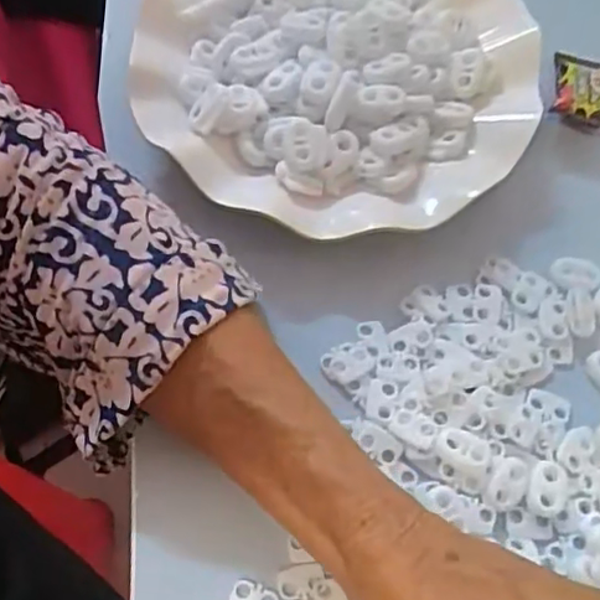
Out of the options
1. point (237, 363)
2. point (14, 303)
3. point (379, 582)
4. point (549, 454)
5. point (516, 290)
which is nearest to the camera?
point (379, 582)

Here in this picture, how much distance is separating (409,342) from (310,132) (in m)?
0.100

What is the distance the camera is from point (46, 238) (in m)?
0.250

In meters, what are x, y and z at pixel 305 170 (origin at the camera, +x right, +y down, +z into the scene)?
(0.001, -0.054, 0.312)

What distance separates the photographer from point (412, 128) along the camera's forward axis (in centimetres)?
32.8

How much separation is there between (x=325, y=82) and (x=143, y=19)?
97 mm

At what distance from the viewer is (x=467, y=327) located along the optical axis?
0.307 meters

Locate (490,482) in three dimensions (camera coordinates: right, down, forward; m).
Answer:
(0.074, 0.073, 0.275)

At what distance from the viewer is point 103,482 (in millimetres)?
968

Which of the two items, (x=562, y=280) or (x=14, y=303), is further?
(x=562, y=280)

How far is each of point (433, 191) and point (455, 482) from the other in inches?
5.01

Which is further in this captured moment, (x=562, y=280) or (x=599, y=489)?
(x=562, y=280)

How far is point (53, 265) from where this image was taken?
0.247 metres

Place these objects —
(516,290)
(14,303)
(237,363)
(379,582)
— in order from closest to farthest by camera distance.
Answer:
(379,582) → (237,363) → (14,303) → (516,290)

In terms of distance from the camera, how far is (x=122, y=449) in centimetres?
27.4

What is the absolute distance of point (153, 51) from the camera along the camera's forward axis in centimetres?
33.9

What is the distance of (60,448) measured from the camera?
97.3 centimetres

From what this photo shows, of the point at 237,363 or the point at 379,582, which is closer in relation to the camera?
the point at 379,582

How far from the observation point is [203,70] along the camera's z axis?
13.29 inches

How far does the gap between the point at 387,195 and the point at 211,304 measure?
0.365 ft

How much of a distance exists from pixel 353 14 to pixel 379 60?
28 mm

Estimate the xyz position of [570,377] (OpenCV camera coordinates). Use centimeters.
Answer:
(11.4, 3.5, 30.6)

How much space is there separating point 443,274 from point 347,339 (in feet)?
0.175
